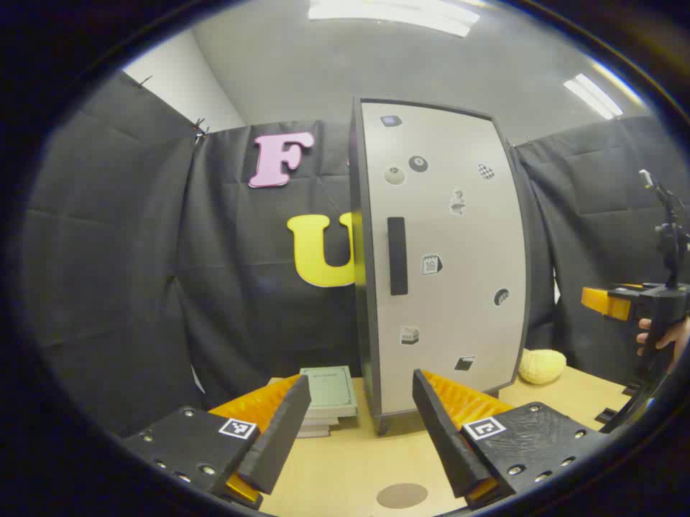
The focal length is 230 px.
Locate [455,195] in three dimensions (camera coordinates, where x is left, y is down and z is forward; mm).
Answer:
(-223, -147, 413)

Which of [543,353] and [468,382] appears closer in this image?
[468,382]

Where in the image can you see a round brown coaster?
(402, 495)

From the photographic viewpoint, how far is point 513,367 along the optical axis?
0.401m

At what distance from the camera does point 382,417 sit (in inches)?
15.78

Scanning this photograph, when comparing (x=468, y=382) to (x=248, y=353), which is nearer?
(x=468, y=382)

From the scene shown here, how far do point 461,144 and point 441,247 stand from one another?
28.9cm

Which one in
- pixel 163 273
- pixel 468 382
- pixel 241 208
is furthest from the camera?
pixel 241 208

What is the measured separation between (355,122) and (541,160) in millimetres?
1318

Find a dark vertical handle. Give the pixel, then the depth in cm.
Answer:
(397, 256), 38.0 cm

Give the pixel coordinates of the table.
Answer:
[348,467]

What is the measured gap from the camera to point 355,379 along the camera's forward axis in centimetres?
82.2

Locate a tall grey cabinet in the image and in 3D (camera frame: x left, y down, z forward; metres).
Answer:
(448, 251), at (-0.199, -0.016, 0.409)

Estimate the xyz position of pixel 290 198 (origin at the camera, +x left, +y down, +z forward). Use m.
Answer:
(0.237, -0.294, 0.943)

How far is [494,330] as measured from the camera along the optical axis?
0.405m

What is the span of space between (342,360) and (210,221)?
868 millimetres

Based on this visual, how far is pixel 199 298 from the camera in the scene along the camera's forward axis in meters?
0.793

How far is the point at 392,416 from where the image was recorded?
40.1 centimetres

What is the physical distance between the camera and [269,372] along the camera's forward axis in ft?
2.698

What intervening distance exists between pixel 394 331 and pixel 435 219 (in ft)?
0.841

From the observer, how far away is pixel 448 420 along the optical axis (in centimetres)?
7.3
